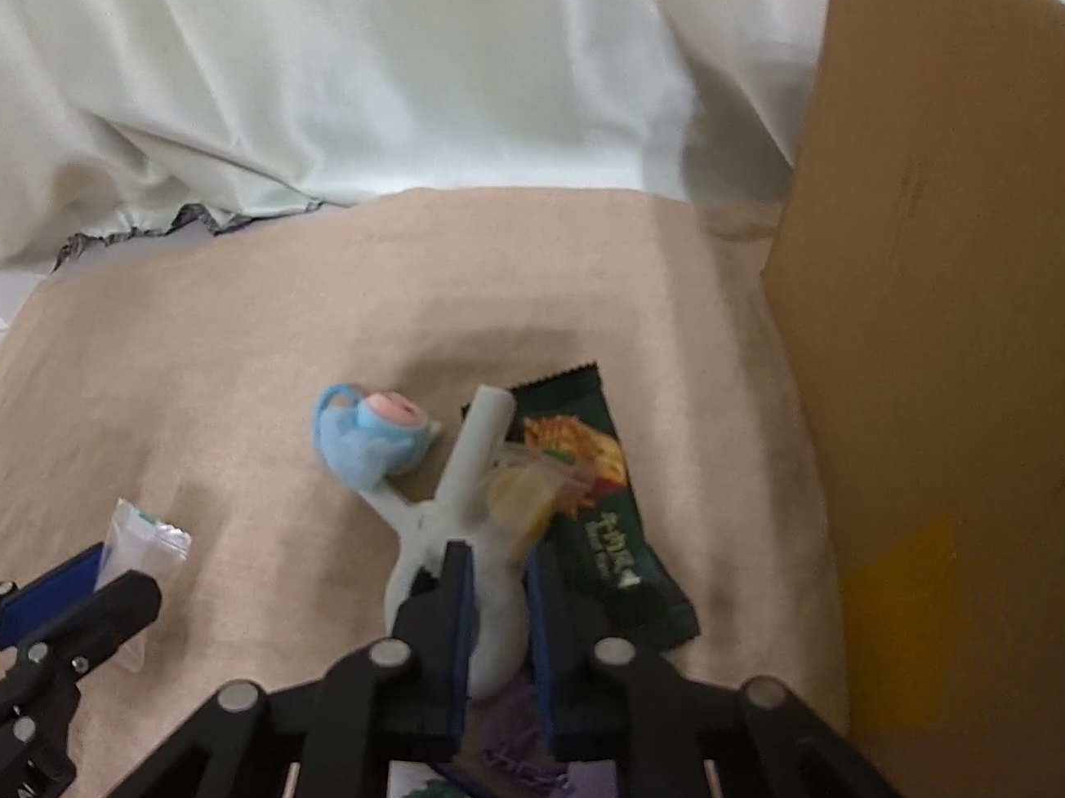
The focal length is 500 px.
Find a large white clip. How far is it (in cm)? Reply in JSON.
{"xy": [454, 494], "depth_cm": 14.0}
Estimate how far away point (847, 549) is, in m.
0.126
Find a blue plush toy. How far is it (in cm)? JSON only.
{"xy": [372, 445], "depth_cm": 14.9}
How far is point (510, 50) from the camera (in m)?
0.215
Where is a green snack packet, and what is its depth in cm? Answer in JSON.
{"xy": [605, 527], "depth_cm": 13.8}
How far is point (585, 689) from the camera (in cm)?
7.4
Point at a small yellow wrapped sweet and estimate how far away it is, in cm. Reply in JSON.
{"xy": [523, 498], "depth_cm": 13.5}
